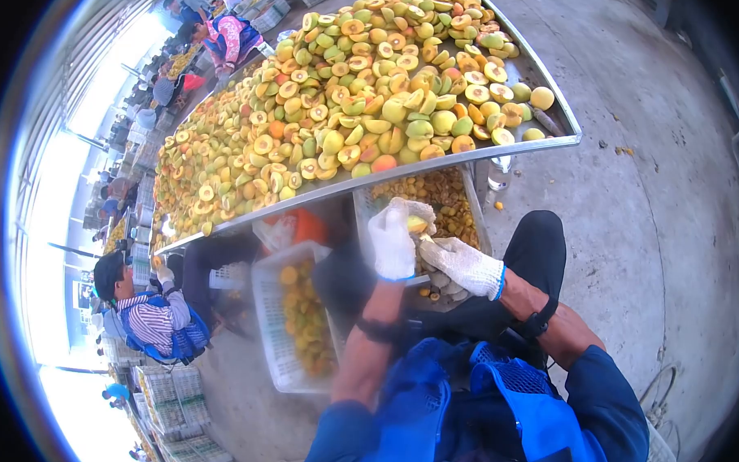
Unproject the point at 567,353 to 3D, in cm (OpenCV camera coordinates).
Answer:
(29.3, 18.5, 25.3)

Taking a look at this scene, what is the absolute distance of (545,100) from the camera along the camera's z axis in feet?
1.381

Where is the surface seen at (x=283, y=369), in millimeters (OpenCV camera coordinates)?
(-358, 549, 850)

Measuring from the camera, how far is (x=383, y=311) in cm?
37.1

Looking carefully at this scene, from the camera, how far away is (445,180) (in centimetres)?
79.0

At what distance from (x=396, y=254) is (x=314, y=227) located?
65.4cm

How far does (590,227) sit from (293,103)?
1081 millimetres

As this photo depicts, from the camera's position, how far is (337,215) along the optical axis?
3.494 ft

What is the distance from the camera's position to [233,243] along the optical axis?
1.253 metres

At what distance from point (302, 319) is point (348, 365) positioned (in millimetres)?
639

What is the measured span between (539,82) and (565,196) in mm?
435

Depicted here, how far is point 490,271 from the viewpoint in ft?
1.053

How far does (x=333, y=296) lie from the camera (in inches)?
21.55

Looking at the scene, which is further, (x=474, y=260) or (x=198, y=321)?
(x=198, y=321)

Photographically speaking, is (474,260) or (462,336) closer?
(474,260)

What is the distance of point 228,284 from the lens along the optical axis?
1.220 meters

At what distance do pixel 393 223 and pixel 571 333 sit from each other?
0.315 meters

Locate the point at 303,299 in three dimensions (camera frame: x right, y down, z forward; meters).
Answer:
(-0.263, 0.265, 0.938)

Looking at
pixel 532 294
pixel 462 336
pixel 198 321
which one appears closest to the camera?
pixel 532 294

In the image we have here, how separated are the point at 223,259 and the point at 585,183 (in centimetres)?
168.5

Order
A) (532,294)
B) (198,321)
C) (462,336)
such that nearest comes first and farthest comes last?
(532,294)
(462,336)
(198,321)

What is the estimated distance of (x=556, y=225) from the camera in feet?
1.298
